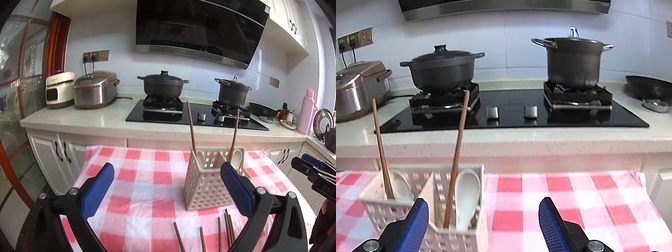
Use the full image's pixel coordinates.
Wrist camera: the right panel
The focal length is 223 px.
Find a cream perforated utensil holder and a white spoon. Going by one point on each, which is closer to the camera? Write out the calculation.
Cream perforated utensil holder: pixel (446, 245), depth ≈ 25.4 cm
White spoon: pixel (468, 198), depth ≈ 29.1 cm
Comparison: 25.4 < 29.1
Closer: cream perforated utensil holder
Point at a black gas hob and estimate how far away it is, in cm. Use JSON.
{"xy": [518, 116], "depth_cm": 60.8}
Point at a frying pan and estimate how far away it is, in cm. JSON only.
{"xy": [655, 87], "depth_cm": 69.0}
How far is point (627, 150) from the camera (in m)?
0.451
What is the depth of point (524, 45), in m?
0.920
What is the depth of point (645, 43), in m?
0.808
